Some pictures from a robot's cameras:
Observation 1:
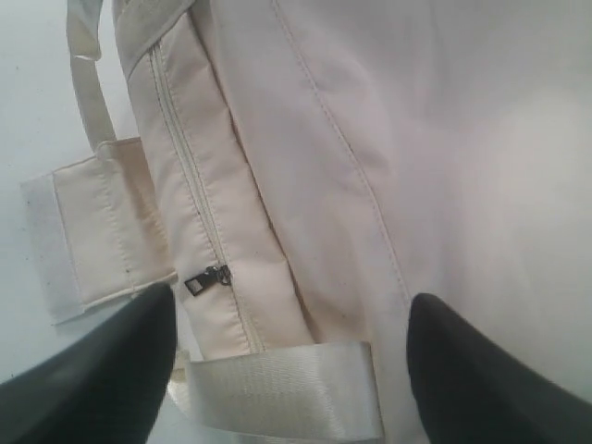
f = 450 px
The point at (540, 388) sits 7.7 cm from the camera.
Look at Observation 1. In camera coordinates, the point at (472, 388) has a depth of 8.5 cm.
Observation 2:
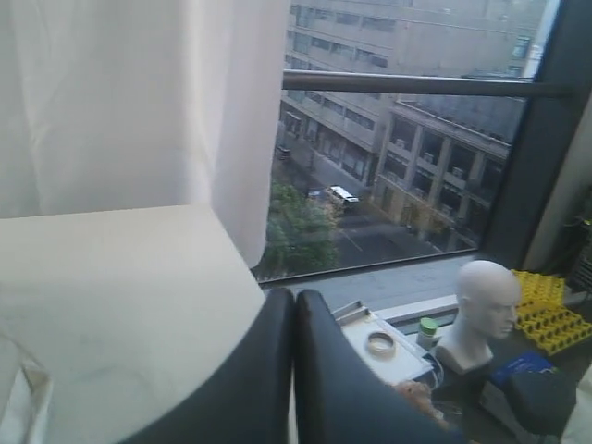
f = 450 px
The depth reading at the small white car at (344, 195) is 140.4 cm.
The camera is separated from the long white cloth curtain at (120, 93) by 67.8 cm.
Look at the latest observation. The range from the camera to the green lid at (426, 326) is 74.7 cm.
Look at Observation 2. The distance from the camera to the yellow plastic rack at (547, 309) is 88.8 cm.
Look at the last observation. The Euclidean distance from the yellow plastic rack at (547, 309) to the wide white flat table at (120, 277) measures 77.7 cm.
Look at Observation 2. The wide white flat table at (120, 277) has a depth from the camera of 62.5 cm.
